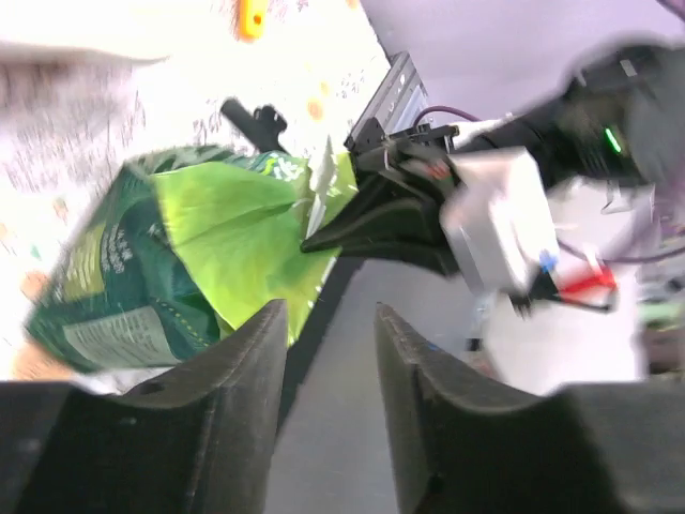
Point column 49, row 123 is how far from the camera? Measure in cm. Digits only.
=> 30.4
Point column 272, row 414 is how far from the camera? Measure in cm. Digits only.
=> 12.2
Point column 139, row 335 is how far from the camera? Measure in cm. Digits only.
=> 24.4
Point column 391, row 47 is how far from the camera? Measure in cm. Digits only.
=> 73.8
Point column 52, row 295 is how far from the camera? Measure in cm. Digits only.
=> 27.4
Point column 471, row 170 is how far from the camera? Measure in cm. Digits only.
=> 20.4
